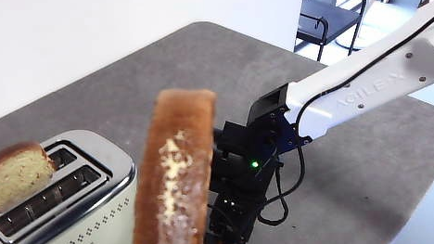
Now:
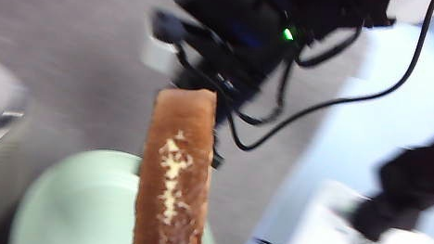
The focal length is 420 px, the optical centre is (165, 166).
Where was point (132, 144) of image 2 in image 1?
hidden
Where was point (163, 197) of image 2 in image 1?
moved
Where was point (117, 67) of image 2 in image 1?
hidden
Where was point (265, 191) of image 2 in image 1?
out of view
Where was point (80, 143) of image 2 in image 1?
hidden
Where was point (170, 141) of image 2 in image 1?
moved
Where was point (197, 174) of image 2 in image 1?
moved
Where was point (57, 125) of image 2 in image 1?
hidden
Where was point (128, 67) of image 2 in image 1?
hidden
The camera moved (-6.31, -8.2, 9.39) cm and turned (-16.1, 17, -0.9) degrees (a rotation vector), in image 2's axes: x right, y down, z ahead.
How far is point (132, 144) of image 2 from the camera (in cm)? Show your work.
Same point in image 1: hidden, so can't triangulate
Depth: about 61.0 cm
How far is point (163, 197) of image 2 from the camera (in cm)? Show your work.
Same point in image 1: it moved, so can't triangulate
Depth: about 9.0 cm
